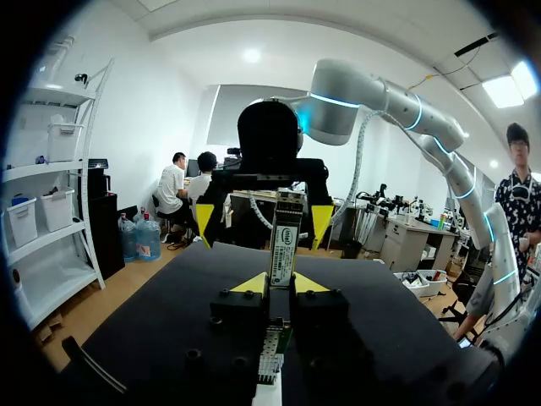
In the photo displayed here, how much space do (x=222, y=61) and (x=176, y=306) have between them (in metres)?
2.895

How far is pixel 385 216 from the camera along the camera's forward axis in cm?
181.6

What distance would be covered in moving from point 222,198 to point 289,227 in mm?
114

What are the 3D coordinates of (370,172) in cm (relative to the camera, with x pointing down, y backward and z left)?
(-59.5, -271.0, -156.5)

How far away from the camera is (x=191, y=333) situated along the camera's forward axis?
0.208 meters

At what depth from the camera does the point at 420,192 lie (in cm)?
248.7

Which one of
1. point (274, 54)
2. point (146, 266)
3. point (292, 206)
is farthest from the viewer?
point (274, 54)

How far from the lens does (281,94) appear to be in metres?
2.621

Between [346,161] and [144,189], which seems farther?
[346,161]

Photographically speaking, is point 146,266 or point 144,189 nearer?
point 146,266

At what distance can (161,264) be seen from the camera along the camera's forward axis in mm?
1483

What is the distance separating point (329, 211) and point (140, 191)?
8.305ft

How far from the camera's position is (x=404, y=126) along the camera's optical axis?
293 millimetres

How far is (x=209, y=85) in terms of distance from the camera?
2.660 meters

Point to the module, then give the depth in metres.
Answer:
(283, 242), 0.097 metres

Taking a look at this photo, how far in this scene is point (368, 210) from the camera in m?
2.257

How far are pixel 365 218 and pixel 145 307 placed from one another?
268.7 centimetres

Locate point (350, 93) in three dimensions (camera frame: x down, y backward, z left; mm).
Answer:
(-194, -241, -122)
